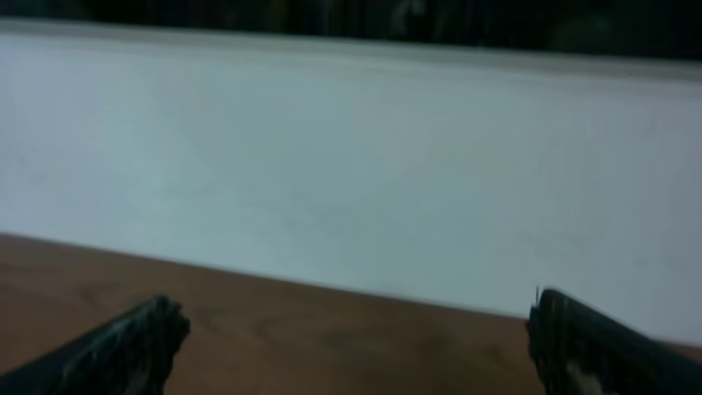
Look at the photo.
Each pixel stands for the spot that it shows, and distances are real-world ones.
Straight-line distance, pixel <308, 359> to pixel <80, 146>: 0.501 meters.
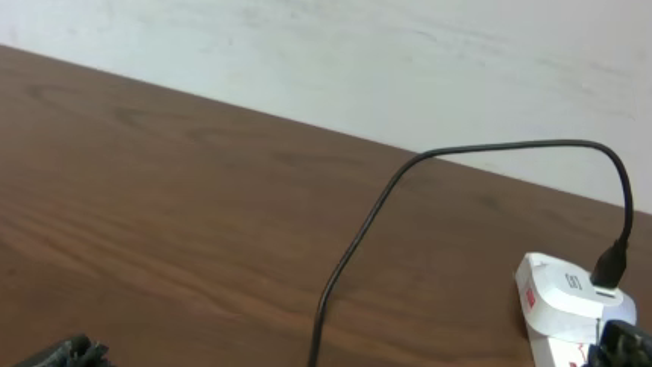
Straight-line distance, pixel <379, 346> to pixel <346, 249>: 0.105 meters.
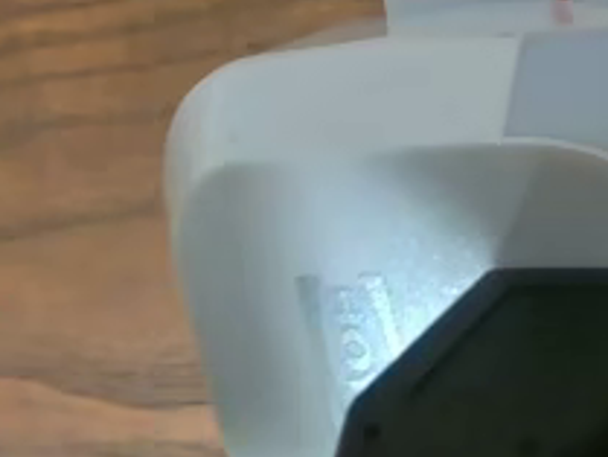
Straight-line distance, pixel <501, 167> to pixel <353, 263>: 0.016 meters.
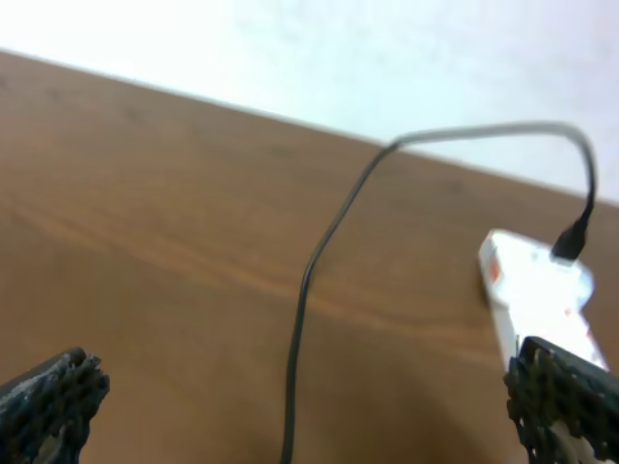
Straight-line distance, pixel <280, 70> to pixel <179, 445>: 0.489 meters.
